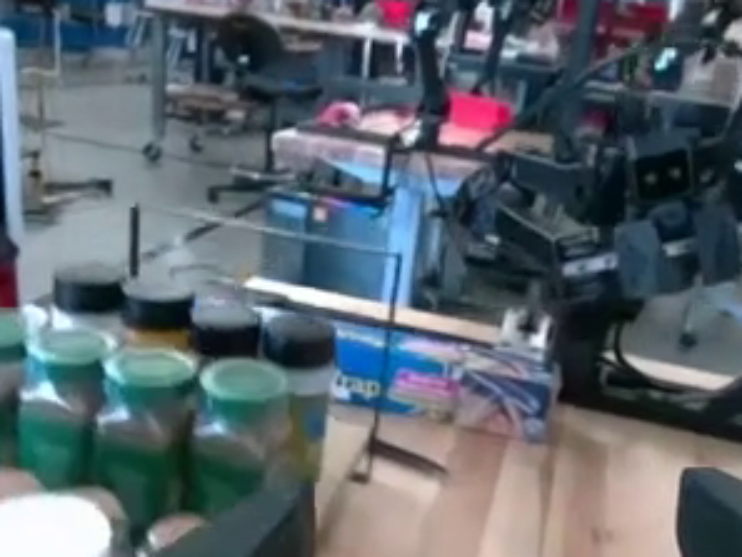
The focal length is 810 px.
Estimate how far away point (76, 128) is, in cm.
494.1
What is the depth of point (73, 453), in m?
0.412
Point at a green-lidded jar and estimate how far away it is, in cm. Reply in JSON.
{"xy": [151, 373], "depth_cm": 39.6}
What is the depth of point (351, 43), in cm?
467.4
